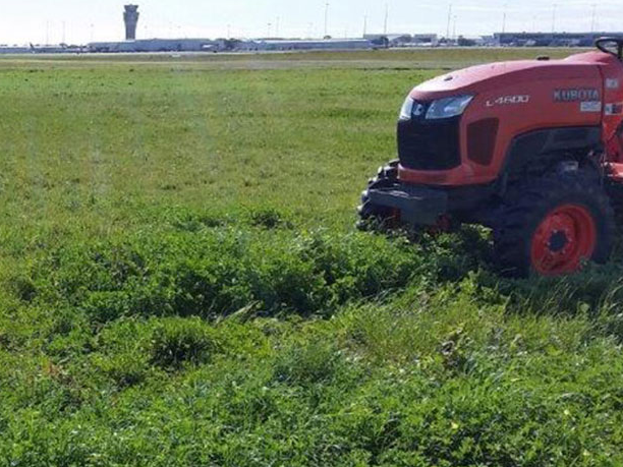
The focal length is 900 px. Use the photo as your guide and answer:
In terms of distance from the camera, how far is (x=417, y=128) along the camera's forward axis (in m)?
7.08

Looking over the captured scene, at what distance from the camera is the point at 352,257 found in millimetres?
6763

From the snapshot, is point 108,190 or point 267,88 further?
point 267,88

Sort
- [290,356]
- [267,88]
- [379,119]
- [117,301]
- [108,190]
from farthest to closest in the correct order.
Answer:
1. [267,88]
2. [379,119]
3. [108,190]
4. [117,301]
5. [290,356]

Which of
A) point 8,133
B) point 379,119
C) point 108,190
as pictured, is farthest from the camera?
point 379,119

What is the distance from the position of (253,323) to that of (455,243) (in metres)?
2.12

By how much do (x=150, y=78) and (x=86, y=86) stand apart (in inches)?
263

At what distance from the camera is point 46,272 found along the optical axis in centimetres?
670

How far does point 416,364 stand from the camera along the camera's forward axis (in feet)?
16.1

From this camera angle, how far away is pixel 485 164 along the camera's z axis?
22.7ft

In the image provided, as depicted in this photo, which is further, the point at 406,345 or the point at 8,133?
the point at 8,133

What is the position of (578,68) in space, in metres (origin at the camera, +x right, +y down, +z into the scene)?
(2.15, -1.33, 7.23)

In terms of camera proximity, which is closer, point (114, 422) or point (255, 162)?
point (114, 422)

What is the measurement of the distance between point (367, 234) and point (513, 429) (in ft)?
11.4

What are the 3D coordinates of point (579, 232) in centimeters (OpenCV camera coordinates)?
(215, -1, 716)

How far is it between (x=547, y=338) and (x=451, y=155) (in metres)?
1.96

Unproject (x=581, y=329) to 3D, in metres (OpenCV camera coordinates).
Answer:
(1.64, 0.58, 5.43)

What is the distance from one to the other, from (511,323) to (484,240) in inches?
73.6

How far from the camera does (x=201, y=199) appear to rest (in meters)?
10.7

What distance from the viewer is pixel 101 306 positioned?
6.05 meters

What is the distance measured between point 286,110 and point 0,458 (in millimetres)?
20776

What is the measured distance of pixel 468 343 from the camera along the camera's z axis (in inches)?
204

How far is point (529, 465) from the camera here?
3.84 meters
